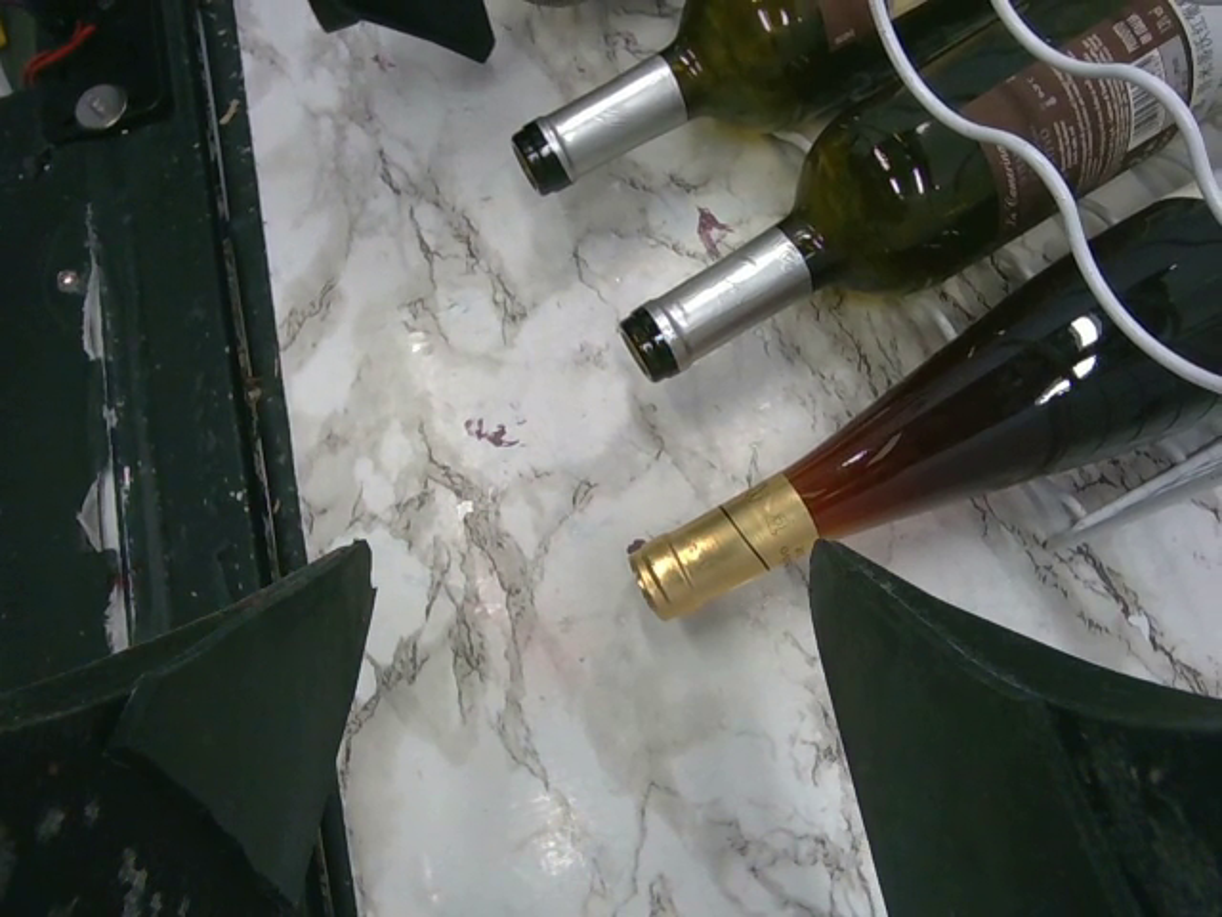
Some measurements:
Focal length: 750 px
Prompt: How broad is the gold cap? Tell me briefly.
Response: Maybe 1.0 inches.

